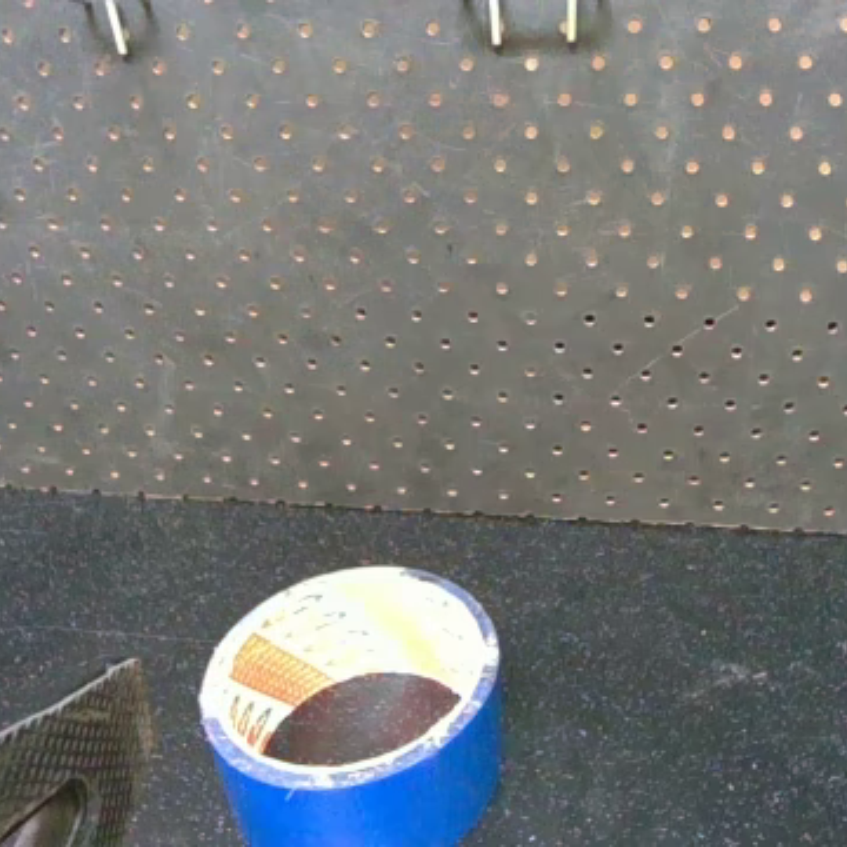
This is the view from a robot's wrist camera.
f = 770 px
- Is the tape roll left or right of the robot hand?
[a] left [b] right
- a
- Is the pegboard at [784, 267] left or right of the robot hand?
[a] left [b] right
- b
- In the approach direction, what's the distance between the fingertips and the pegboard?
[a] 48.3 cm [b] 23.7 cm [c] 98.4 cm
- b
